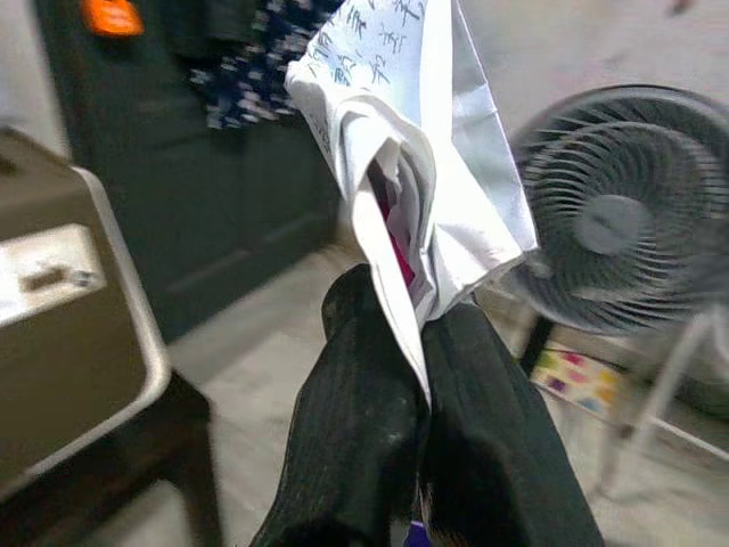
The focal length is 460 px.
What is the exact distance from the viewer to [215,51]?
855 mm

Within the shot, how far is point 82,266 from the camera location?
0.335 metres

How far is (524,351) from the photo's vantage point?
68.7 cm

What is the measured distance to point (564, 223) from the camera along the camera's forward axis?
19.57 inches

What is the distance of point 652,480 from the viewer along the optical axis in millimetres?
960

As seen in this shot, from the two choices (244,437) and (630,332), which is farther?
(244,437)

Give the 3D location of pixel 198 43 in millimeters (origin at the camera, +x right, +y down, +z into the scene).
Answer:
(-295, -405, 829)

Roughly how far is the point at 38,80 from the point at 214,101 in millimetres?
291

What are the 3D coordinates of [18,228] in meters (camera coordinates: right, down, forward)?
(-0.226, -0.027, 0.303)

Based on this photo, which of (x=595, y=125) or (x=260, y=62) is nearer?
(x=595, y=125)

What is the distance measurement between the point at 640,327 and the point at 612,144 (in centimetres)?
19.5

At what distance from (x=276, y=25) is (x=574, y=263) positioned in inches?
30.99

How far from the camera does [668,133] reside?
433 millimetres

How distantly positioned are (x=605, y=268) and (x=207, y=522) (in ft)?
1.923

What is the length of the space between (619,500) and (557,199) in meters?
0.735

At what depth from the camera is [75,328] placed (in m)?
0.338

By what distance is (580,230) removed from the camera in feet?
1.598

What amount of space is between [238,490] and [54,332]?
0.636 meters

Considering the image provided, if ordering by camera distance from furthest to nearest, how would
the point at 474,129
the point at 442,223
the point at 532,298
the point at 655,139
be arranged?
the point at 532,298 > the point at 655,139 > the point at 474,129 > the point at 442,223

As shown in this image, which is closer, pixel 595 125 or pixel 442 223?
pixel 442 223

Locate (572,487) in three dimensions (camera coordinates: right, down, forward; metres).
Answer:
(0.026, 0.027, 0.058)

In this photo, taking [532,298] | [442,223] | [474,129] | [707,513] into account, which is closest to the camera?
[442,223]

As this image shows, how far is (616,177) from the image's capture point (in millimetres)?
461
